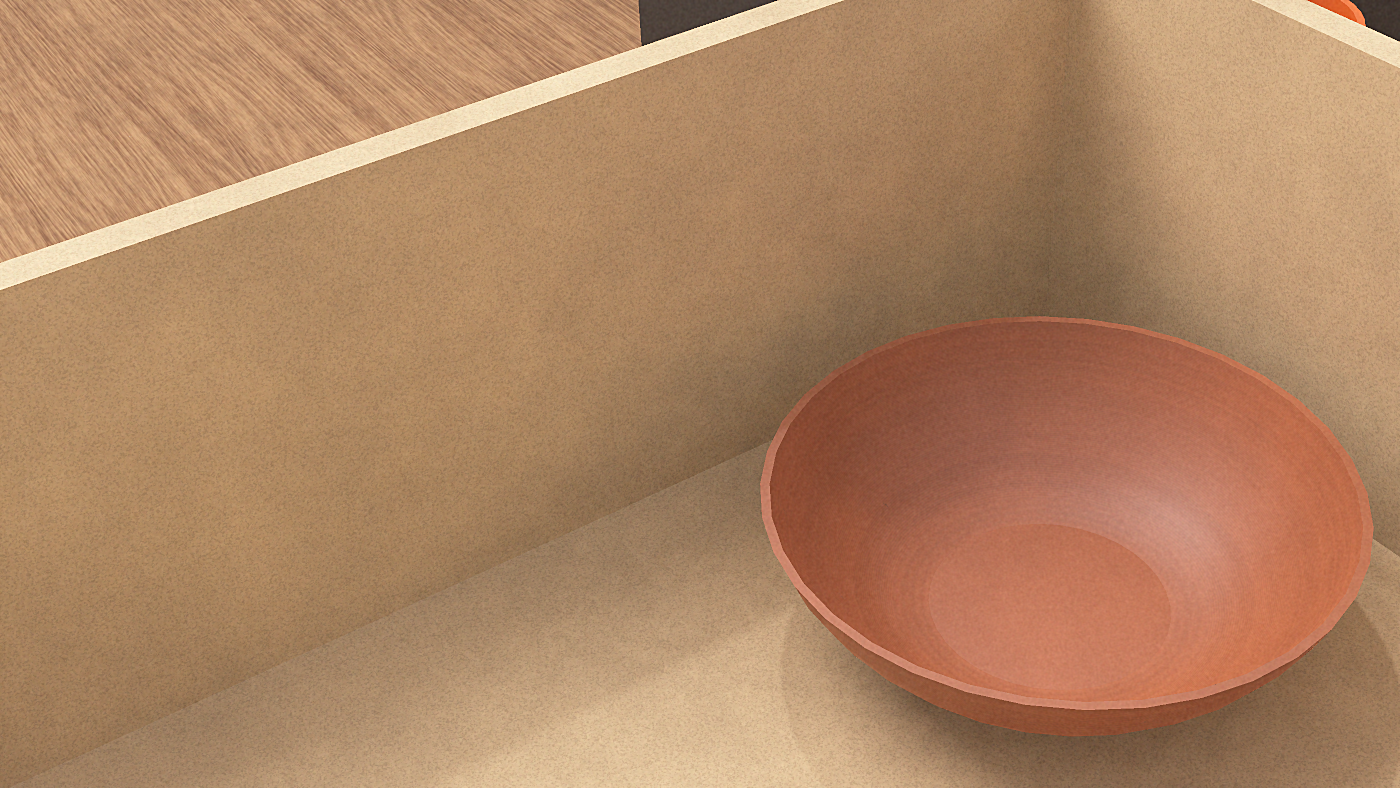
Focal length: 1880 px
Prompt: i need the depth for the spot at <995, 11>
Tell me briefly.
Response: The z-distance from the camera to the spot at <995, 11> is 650 mm.

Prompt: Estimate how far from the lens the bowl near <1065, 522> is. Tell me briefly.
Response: The distance from the camera to the bowl near <1065, 522> is 646 mm.

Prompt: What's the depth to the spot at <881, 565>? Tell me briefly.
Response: The spot at <881, 565> is at a depth of 626 mm.

